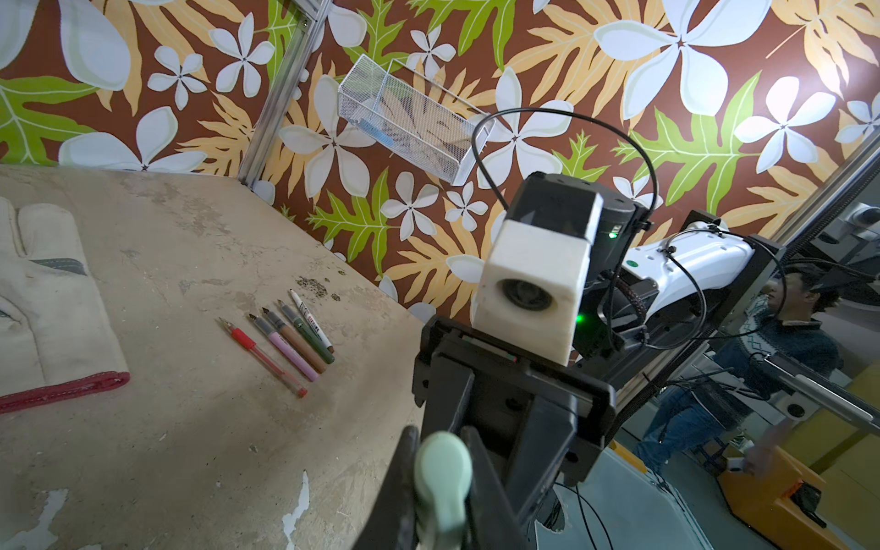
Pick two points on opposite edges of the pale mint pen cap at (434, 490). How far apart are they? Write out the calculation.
Actual size ≈ 1.1 cm
Edges: (415, 490), (469, 490)
Size in the image = 469 - 415 = 54 px
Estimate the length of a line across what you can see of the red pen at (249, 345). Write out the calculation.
Actual size ≈ 13.8 cm
Edges: (218, 318), (305, 394)
Size in the image = sqrt((305 - 218)^2 + (394 - 318)^2) = 116 px
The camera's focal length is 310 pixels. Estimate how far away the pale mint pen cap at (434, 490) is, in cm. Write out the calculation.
Depth = focal length * actual size / size in the image = 310 * 1.1 / 54 = 6.3 cm
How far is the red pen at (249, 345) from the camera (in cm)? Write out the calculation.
Depth = focal length * actual size / size in the image = 310 * 13.8 / 116 = 36.9 cm
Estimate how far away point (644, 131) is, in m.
0.589
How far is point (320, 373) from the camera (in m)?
0.406
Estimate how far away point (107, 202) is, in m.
0.419
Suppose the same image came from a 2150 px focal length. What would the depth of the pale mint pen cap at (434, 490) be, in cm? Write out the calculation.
Depth = focal length * actual size / size in the image = 2150 * 1.1 / 54 = 43.8 cm
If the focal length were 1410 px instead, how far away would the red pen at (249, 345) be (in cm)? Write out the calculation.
Depth = focal length * actual size / size in the image = 1410 * 13.8 / 116 = 167.7 cm
